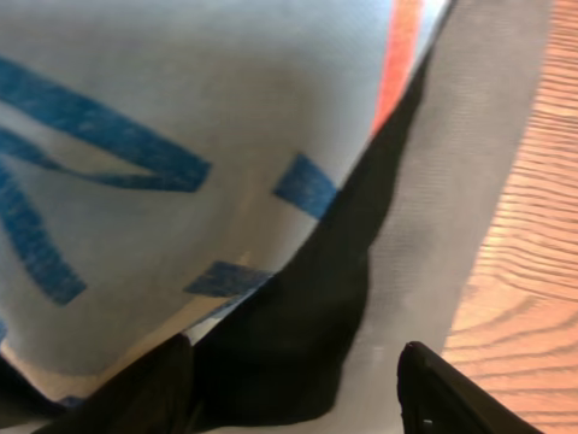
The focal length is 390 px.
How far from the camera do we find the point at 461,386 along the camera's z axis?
0.068m

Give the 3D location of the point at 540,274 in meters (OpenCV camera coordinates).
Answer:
(0.127, 0.029, 0.193)

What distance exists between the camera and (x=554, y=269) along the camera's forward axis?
0.192 metres

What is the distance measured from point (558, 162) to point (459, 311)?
3.49 inches

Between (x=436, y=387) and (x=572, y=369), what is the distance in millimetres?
178

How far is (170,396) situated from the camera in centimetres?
8.2

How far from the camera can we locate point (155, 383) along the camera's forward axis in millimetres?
74

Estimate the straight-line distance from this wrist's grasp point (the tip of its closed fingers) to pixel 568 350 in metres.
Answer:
0.177

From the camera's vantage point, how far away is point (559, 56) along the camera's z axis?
0.184m

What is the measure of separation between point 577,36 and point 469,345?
16.0cm

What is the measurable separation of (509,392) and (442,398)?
166 millimetres

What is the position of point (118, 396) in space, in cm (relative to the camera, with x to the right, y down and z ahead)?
(-2.8, 3.0, 6.5)

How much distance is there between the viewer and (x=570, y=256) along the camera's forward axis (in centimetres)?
19.1

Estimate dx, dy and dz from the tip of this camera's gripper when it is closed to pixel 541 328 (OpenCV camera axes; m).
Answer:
(0.127, 0.023, 0.099)

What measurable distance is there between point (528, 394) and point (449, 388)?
17.3 centimetres

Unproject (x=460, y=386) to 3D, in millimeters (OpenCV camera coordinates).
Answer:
(31, 30, 68)

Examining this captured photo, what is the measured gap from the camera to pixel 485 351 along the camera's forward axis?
0.197 meters

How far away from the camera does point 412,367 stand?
0.282 feet

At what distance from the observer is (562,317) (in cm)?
19.4

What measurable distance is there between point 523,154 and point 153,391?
0.193m
